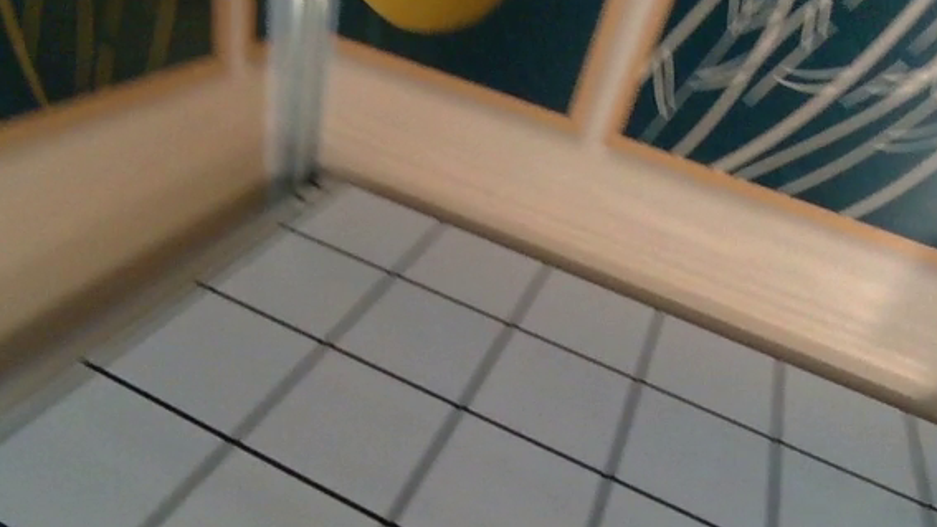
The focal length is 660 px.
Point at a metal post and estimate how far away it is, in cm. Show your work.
Location: (298, 65)
Edges: (268, 73), (326, 73)
Apparent size = 326 - 268 = 58 px
Real size ≈ 5.1 cm
Depth = focal length × real size / apparent size = 660 × 5.1 / 58 = 58.0 cm
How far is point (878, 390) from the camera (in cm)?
52.1
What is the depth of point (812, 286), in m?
0.506
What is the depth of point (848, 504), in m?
0.415
